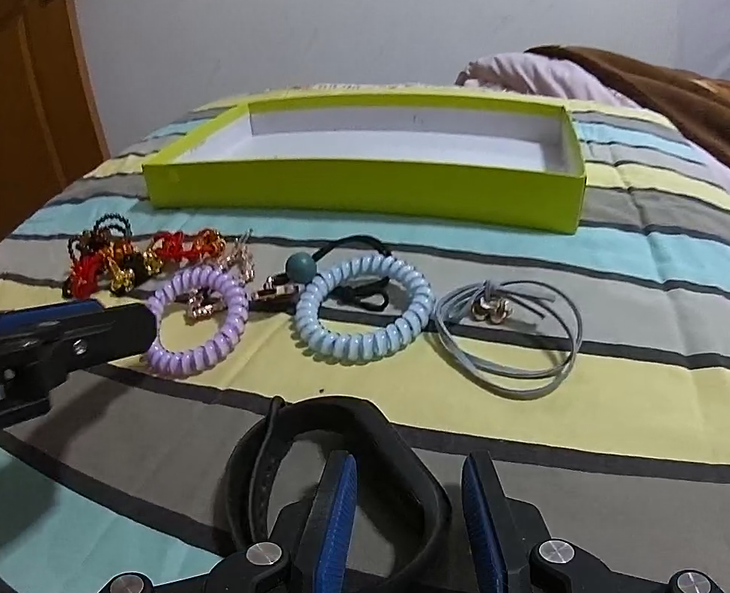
Are the camera and the spot at pixel (118, 463) less than 11 cm apart?
Answer:
Nope.
How far from the camera would you say the spot at pixel (333, 202) is? In centimeters, please. A rough figure will do. Answer in a sentence.
Answer:
I'd estimate 26 cm.
Tell me the distance from the camera to the spot at pixel (195, 364). In centimeters, please. A rough figure will do. Tell me briefly.
Answer:
17 cm or so.
How far back from the lens is the spot at pixel (75, 508)? In centimeters, please. A rough figure will do. Tell me briefly.
Answer:
Depth: 12 cm.
Where along the depth axis is the spot at pixel (629, 73), counting from the camera? In centimeters, please. A rough figure will do. Tell me briefly.
Answer:
About 60 cm.
Estimate depth: the spot at pixel (550, 28). In centimeters, please. A rough figure will do. Answer in a sentence.
Answer:
It's roughly 129 cm from the lens.
Distance of the spot at pixel (305, 571) from the lens? In centimeters, please. A rough figure will do. Tell me briefly.
Answer:
About 7 cm.
